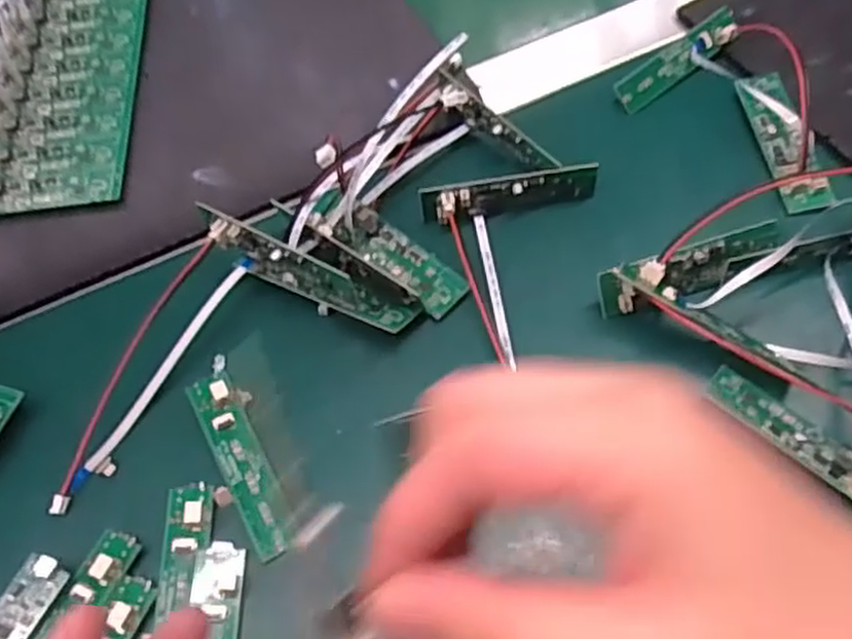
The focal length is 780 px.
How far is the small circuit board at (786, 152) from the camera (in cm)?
38.2
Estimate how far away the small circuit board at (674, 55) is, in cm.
41.0
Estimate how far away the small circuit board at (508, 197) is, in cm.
36.5
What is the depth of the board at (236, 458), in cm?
31.3
